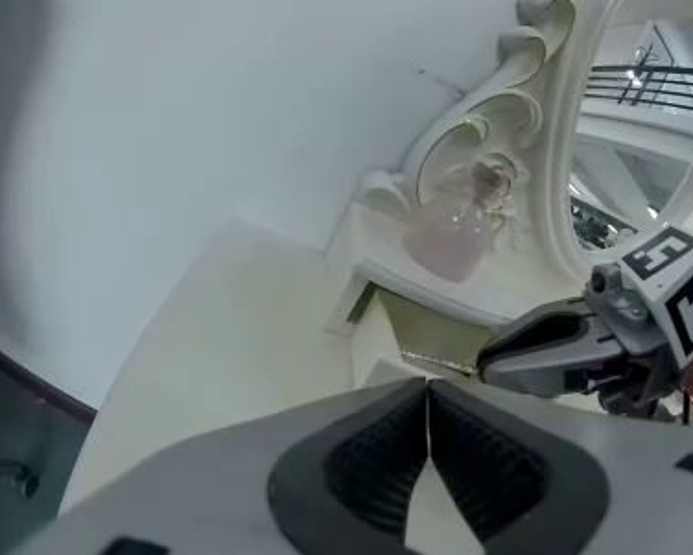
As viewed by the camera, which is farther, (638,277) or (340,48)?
(340,48)

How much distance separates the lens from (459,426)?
3.35 inches

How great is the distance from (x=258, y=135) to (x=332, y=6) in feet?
0.528

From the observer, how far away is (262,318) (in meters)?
0.245

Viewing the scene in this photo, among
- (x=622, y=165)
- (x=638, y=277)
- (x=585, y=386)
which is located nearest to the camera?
(x=638, y=277)

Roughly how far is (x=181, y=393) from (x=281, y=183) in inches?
9.43

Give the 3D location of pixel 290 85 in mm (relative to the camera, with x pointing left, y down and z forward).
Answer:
(71, -201, 264)

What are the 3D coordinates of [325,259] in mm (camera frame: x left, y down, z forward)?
(27, -23, 362)

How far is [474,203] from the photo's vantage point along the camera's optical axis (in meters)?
0.220

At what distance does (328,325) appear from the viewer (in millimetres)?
260

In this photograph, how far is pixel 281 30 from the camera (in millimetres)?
232

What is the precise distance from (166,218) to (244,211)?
108 millimetres

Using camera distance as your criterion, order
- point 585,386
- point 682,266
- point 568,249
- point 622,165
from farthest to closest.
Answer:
point 622,165
point 568,249
point 585,386
point 682,266

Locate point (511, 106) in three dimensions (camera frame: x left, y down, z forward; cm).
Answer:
(-17.1, -18.6, 22.9)

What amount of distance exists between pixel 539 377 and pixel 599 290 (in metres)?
0.090

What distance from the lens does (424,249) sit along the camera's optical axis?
23.4 cm

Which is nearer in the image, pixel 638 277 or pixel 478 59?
pixel 638 277

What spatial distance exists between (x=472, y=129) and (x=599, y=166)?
14.846ft

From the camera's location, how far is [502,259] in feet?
1.121

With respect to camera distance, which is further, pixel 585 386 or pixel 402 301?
pixel 402 301

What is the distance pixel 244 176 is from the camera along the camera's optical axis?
31.7 cm

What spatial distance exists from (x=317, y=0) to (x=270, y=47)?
0.230 ft

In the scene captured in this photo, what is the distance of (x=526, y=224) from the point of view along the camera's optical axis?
1.034 feet
